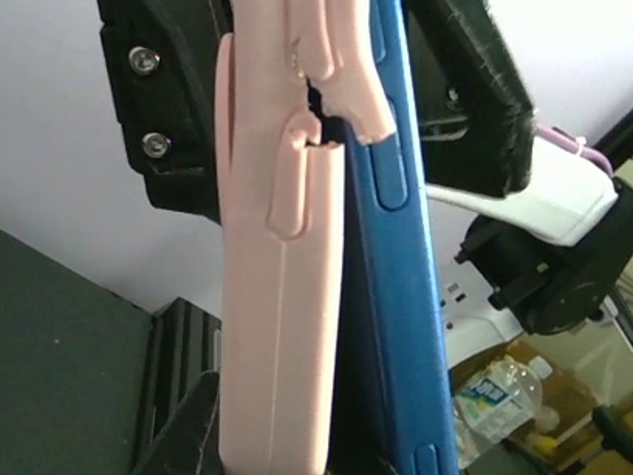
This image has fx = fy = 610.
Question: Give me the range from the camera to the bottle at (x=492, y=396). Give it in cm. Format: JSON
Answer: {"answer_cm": 96.5}

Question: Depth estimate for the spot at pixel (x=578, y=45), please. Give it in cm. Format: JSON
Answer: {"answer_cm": 70.7}

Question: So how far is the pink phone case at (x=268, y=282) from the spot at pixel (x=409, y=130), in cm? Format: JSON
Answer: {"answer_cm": 2.3}

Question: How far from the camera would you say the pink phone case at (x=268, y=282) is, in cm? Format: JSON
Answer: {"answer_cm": 6.0}

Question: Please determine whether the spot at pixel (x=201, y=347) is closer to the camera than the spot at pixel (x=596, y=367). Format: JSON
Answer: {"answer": true}

